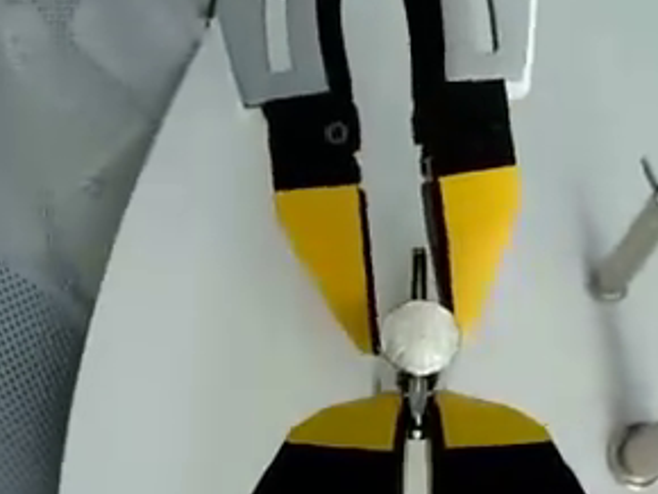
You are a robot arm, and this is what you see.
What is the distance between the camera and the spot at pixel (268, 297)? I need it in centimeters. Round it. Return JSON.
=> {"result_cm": 19}
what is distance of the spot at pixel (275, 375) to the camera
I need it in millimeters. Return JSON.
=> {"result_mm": 176}
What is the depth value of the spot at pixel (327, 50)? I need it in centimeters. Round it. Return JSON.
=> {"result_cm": 11}
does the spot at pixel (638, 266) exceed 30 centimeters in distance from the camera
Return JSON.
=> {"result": false}
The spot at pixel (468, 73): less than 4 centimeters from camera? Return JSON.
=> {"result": false}
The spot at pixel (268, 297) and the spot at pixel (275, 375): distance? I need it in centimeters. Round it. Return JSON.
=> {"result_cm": 3}
